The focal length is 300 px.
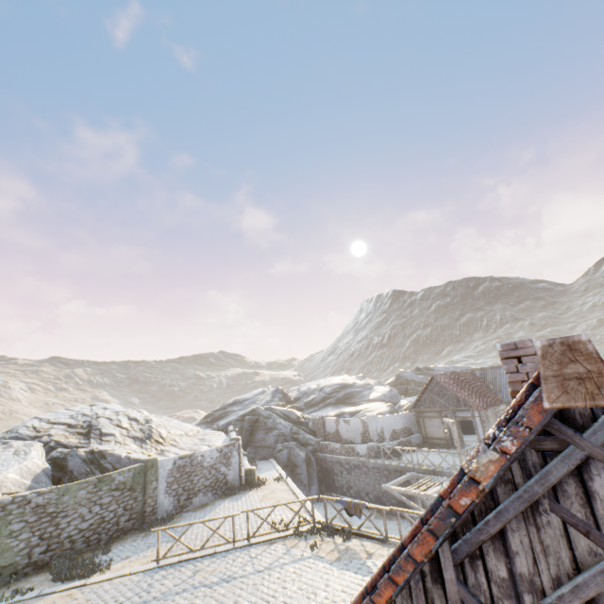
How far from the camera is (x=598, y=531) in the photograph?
1756mm

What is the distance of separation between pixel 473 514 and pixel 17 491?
20434 millimetres

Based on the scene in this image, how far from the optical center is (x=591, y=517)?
1787 mm

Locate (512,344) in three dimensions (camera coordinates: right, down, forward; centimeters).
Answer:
(367, 75, 526)

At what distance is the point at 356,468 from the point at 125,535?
16633 millimetres

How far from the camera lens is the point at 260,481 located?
21.4 m

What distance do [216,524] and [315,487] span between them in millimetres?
13200

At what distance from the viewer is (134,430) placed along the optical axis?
2412 centimetres

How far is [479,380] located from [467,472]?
32098 millimetres

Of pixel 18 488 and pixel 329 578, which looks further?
pixel 18 488

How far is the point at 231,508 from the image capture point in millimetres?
16953

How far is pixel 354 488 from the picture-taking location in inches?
963

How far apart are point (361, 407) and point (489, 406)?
48.9 feet

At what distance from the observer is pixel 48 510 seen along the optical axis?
13.2 m

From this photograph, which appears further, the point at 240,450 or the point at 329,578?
the point at 240,450

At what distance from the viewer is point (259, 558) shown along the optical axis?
37.7 feet

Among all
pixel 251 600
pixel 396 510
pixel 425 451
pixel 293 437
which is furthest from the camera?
pixel 293 437

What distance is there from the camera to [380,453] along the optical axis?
24.3m

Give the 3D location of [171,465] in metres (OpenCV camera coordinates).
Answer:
(-7.53, 9.43, 17.39)

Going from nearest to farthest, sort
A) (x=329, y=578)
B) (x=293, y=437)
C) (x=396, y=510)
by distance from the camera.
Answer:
1. (x=329, y=578)
2. (x=396, y=510)
3. (x=293, y=437)

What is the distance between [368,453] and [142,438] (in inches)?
700

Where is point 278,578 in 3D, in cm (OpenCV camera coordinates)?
(-77, 925, 1009)

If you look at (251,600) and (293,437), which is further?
(293,437)
